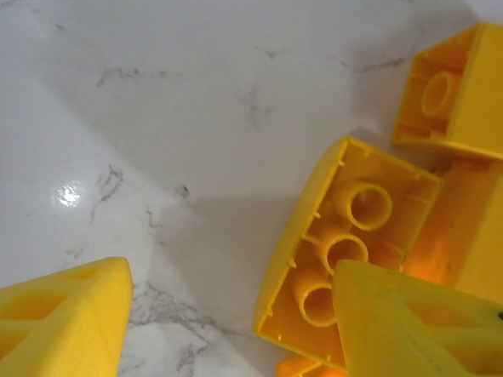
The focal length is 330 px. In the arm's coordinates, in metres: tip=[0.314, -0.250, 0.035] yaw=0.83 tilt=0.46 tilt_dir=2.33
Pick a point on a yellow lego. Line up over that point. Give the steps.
Yellow lego: at (450, 113)
Spot straight below the gripper: (231, 251)
Offset right in the picture ≈ 0.059 m
Offset up in the picture ≈ 0.047 m
Picture right, in the arm's axes = (cos(yaw), sin(yaw)) = (cos(0.83), sin(0.83)) = (0.675, 0.738)
Picture up, in the arm's axes = (-sin(yaw), cos(yaw)) = (-0.738, 0.675)
Move = offset right · picture right + offset up · picture up = 0.059 · (0.675, 0.738) + 0.047 · (-0.738, 0.675) = (0.005, 0.075) m
Goal = tip + move = (0.314, -0.250) + (0.005, 0.075) = (0.319, -0.175) m
Length of the move = √(0.005² + 0.075²) = 0.075 m
Already lined up (within 0.02 m)? 0.075 ≥ 0.02, so no
